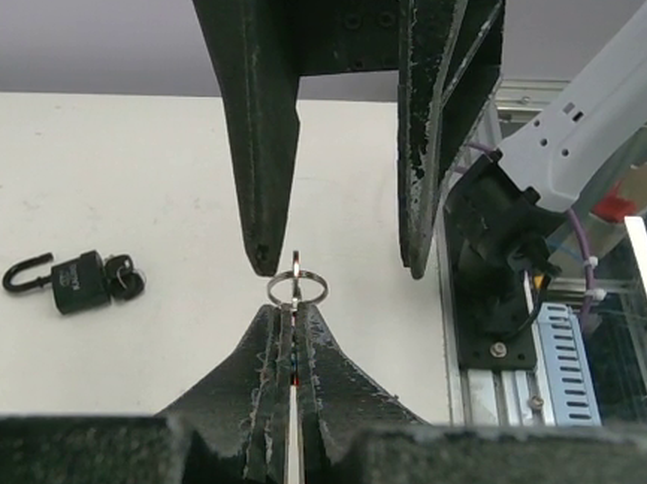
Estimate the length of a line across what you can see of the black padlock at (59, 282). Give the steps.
Physical size: about 14.3 cm
Edges: (3, 285), (142, 280)
Apparent size = sqrt((142 - 3)^2 + (285 - 280)^2) = 139 px
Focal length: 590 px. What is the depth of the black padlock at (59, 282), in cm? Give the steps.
Distance from the camera = focal length * physical size / apparent size = 590 * 14.3 / 139 = 60.7 cm
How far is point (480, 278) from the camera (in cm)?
53.8
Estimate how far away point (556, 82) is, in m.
0.753
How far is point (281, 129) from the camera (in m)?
0.157
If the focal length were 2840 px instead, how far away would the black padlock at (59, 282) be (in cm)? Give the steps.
Distance from the camera = focal length * physical size / apparent size = 2840 * 14.3 / 139 = 292.2 cm
